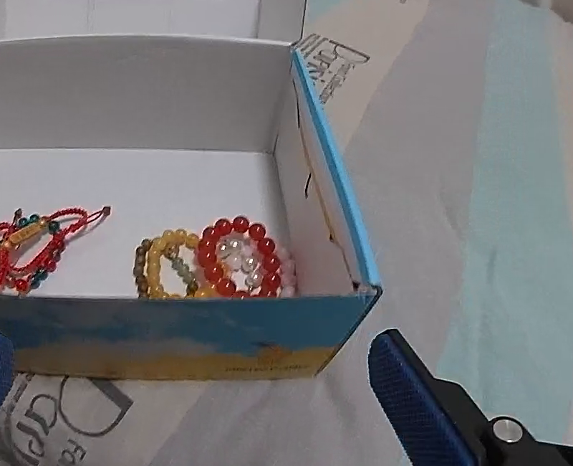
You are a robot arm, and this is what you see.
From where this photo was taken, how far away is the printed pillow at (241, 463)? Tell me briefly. The camera is 25.2 cm from the printed pillow at (241, 463).
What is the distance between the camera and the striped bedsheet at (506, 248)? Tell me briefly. 40.8 cm or so.
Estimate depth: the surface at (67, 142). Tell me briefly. It's 37.3 cm away.
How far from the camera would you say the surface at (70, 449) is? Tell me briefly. I'd estimate 24.7 cm.
